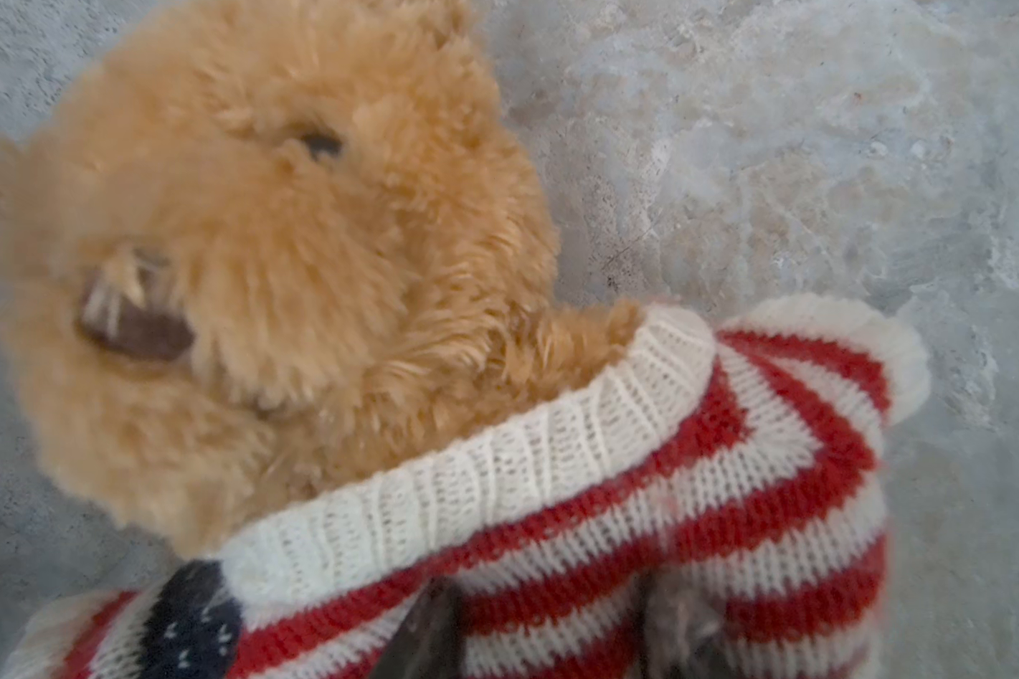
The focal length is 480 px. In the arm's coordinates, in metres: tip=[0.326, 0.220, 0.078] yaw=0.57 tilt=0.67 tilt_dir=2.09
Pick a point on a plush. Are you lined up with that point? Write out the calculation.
Plush: at (314, 381)
Going straight down, the gripper lands at: (533, 603)
Offset right in the picture ≈ -0.038 m
Offset up in the picture ≈ 0.039 m
Picture right, in the arm's axes = (cos(yaw), sin(yaw)) = (cos(0.57), sin(0.57)) = (0.842, 0.540)
Picture up, in the arm's axes = (-sin(yaw), cos(yaw)) = (-0.540, 0.842)
Move = offset right × picture right + offset up × picture up = -0.038 × (0.842, 0.540) + 0.039 × (-0.540, 0.842) = (-0.053, 0.012) m
New position = tip + move = (0.326, 0.220) + (-0.053, 0.012) = (0.273, 0.232) m
Distance to move = √((-0.053)² + 0.012²) = 0.054 m
Lined up (within 0.02 m)? 0.054 ≥ 0.02, so no
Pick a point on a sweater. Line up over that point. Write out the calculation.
Sweater: at (701, 467)
Going straight down, the gripper lands at: (533, 603)
Offset right in the picture ≈ 0.028 m
Offset up in the picture ≈ 0.025 m
Picture right, in the arm's axes = (cos(yaw), sin(yaw)) = (cos(0.57), sin(0.57)) = (0.842, 0.540)
Picture up, in the arm's axes = (-sin(yaw), cos(yaw)) = (-0.540, 0.842)
Move = offset right × picture right + offset up × picture up = 0.028 × (0.842, 0.540) + 0.025 × (-0.540, 0.842) = (0.010, 0.036) m
New position = tip + move = (0.326, 0.220) + (0.010, 0.036) = (0.336, 0.256) m
Distance to move = √(0.010² + 0.036²) = 0.037 m
Lined up before moving (within 0.02 m)? 0.037 ≥ 0.02, so no
